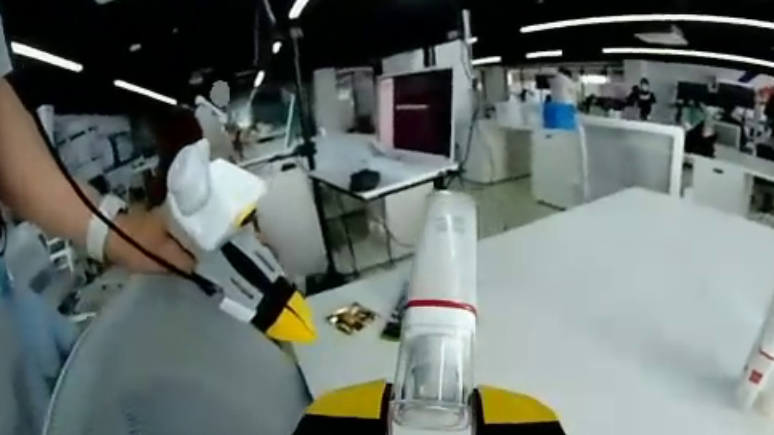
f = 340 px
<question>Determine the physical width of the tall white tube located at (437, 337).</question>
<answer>0.026 meters</answer>
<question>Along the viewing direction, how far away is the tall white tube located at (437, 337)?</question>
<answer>0.112 meters</answer>
